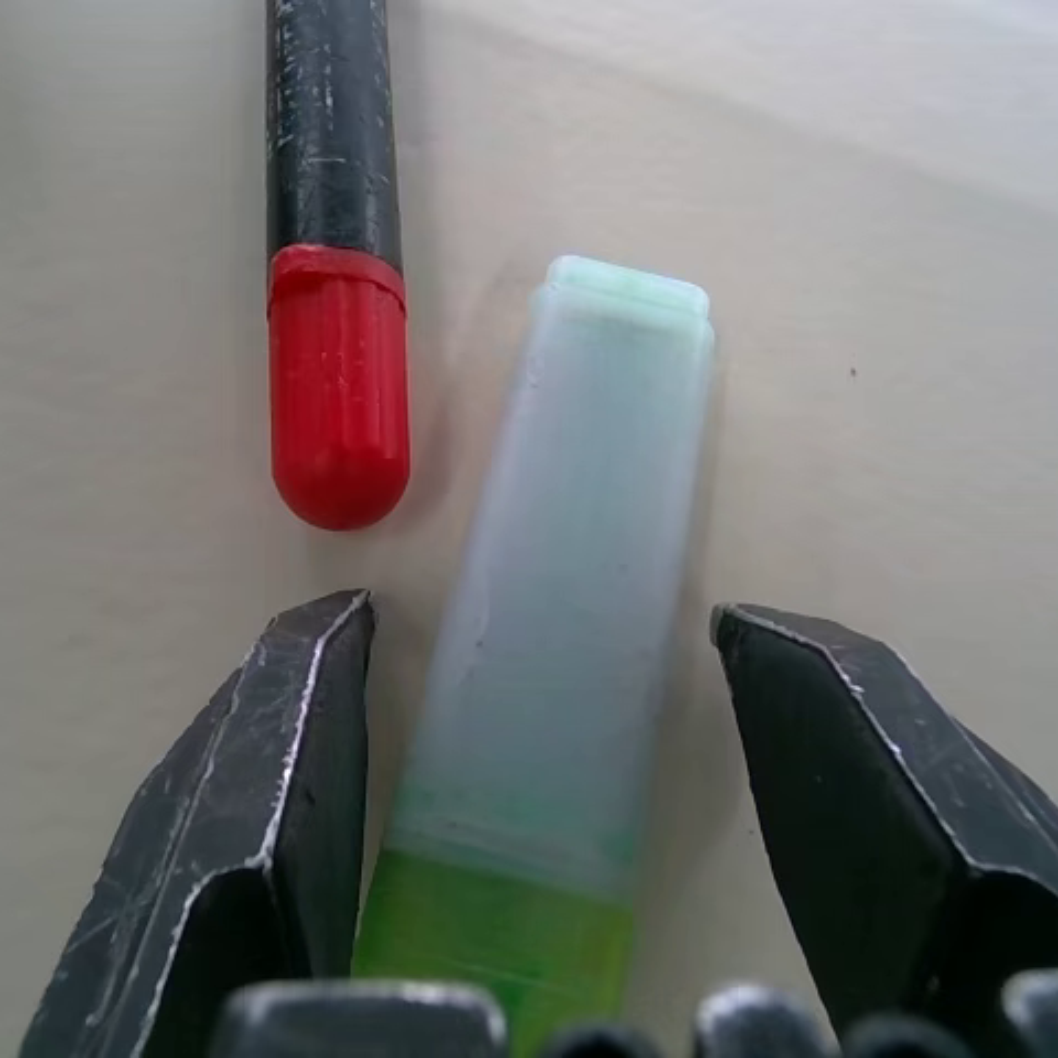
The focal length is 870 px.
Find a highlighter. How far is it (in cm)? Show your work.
Position in the image: (558, 638)
Endpoints: (445, 627), (664, 686)
Span in the image = √((664 - 445)² + (686 - 627)²) = 227 px
Physical span ≈ 2.7 cm
Distance = focal length · physical span / span in the image = 870 · 2.7 / 227 = 10.3 cm
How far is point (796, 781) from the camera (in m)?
0.08
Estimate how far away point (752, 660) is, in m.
0.09
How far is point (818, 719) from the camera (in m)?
0.08
